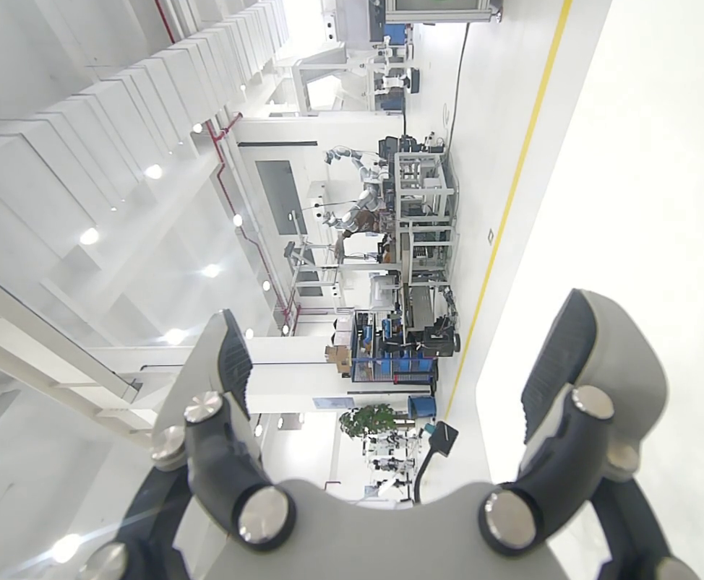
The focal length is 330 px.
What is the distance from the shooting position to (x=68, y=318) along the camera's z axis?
12.762 ft

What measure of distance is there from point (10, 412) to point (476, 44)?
6.33 metres

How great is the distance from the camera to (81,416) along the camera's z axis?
15.553 feet

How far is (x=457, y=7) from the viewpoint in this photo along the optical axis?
2405 mm

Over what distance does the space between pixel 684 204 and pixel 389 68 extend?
656.8 cm

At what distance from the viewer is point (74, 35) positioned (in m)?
3.95

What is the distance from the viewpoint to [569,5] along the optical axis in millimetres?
1534

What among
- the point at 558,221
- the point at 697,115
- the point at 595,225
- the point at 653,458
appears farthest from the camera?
the point at 558,221

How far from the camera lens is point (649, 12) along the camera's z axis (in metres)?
0.28

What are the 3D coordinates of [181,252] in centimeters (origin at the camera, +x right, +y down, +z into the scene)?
(-265.9, -60.5, 549.5)

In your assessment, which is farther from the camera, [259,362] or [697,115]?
[259,362]

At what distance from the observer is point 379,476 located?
22.678ft

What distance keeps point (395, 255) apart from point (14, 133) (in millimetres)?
3732

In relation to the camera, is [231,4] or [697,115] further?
[231,4]

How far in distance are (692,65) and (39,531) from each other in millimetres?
6352

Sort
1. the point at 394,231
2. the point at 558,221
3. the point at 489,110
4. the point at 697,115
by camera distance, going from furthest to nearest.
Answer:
the point at 394,231 → the point at 489,110 → the point at 558,221 → the point at 697,115

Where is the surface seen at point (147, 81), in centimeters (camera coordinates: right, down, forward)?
(-216.6, -224.8, 376.3)

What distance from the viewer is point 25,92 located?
11.811 ft

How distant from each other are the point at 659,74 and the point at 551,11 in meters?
2.13

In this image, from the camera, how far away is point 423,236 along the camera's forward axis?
429.4 centimetres

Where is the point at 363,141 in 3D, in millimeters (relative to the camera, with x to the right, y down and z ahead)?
(266, -2963, 6378)

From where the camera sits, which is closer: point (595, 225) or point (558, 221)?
point (595, 225)

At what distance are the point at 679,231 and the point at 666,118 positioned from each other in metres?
0.11
